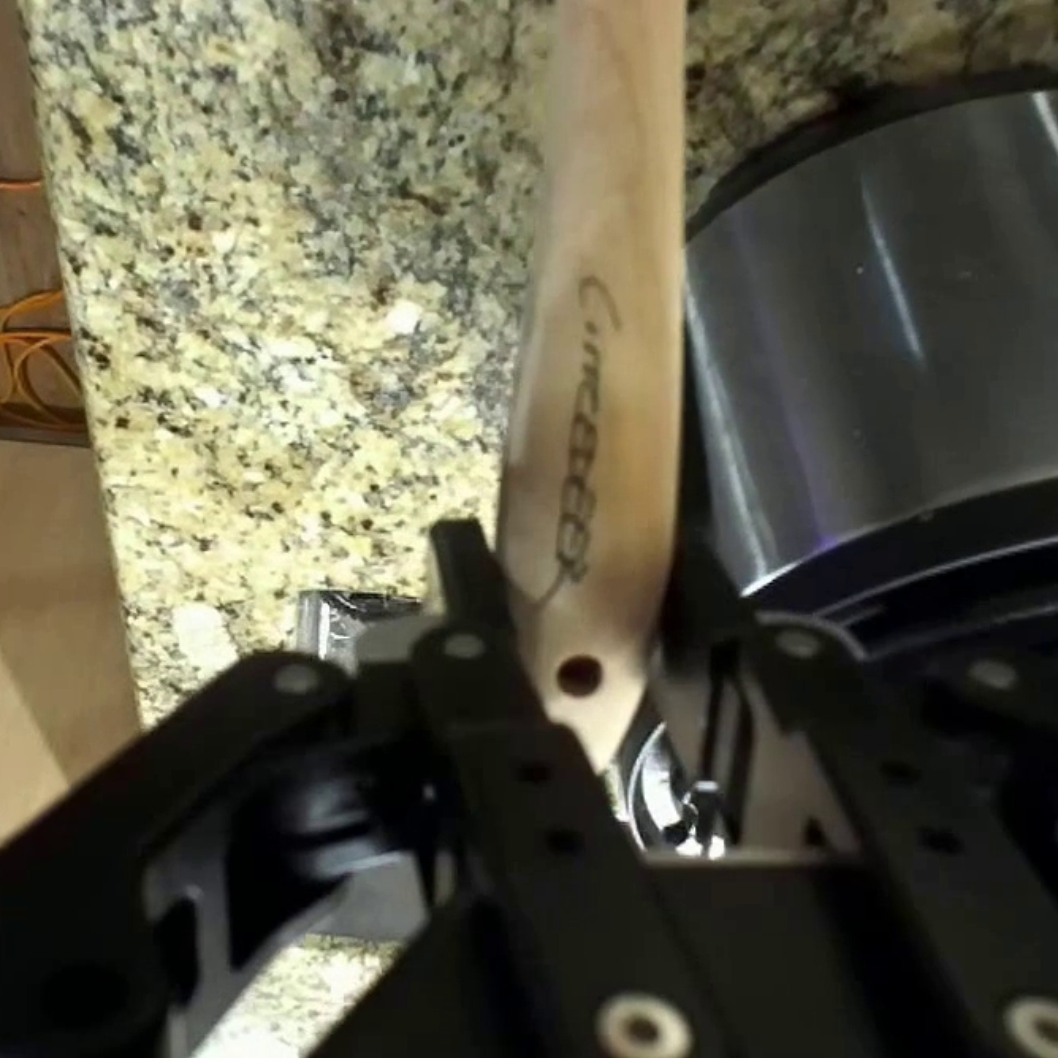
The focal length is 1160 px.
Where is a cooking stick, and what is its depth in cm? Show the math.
Location: (608, 315)
Edges: (526, 338), (681, 347)
Apparent size = √((681 - 526)² + (347 - 338)²) = 155 px
Real size ≈ 2.0 cm
Distance = focal length × real size / apparent size = 1160 × 2.0 / 155 = 15.0 cm
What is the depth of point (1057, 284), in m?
0.273
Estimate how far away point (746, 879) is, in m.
0.094
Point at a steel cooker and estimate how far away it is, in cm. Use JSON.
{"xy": [944, 315], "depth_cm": 27.9}
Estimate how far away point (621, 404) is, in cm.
14.7
